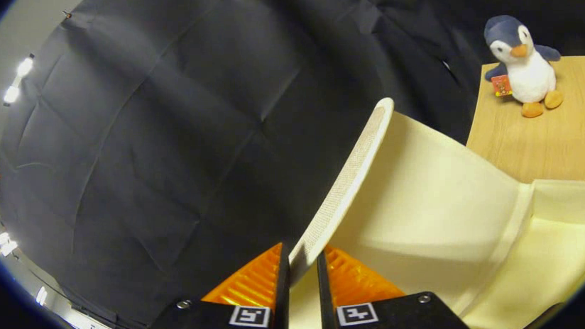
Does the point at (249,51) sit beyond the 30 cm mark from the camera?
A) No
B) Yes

B)

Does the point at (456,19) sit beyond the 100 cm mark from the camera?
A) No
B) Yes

A)

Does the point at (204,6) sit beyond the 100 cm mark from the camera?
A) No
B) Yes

A)

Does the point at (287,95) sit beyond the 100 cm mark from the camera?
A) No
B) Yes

A)

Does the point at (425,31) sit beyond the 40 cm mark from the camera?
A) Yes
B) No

A)

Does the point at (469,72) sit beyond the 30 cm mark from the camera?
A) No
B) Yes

B)

